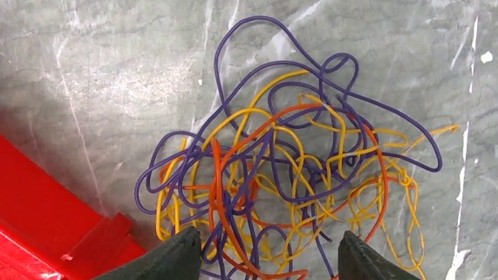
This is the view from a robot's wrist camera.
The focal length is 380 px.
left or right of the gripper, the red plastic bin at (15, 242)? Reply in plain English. The side of the gripper that the red plastic bin at (15, 242) is on is the left.
